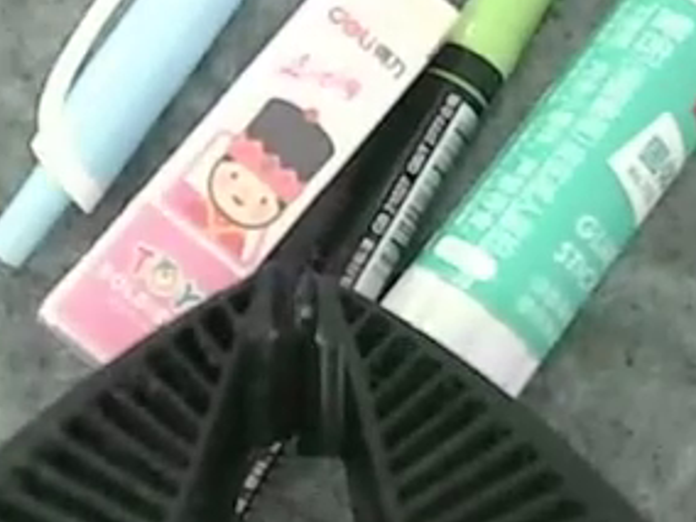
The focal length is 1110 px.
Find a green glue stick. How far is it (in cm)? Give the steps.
Position in the image: (515, 261)
Edges: (563, 77), (679, 166)
Apparent size = √((679 − 563)² + (166 − 77)²) = 146 px
True size ≈ 1.8 cm
Depth = focal length × true size / apparent size = 1110 × 1.8 / 146 = 13.7 cm
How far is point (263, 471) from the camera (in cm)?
13.2
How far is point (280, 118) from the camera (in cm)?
12.8
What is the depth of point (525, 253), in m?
0.127
